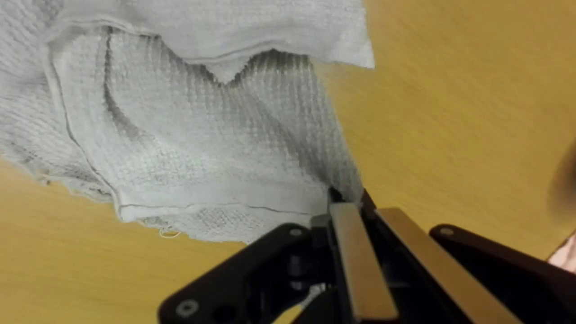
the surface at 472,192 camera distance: 385 mm.
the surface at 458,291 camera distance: 82 mm.
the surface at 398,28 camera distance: 259 mm.
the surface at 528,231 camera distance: 457 mm.
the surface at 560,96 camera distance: 341 mm.
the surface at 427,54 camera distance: 277 mm.
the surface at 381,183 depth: 341 mm.
